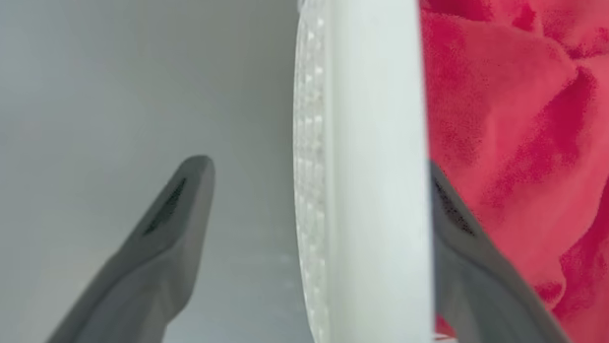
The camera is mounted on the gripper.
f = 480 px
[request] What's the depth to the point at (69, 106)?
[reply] 20.8 cm
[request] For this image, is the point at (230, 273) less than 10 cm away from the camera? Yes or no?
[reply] no
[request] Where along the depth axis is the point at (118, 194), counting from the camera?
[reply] 20.9 cm
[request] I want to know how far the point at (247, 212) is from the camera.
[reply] 20.4 cm
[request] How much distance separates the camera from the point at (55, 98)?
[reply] 20.7 cm
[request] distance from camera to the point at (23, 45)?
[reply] 20.4 cm
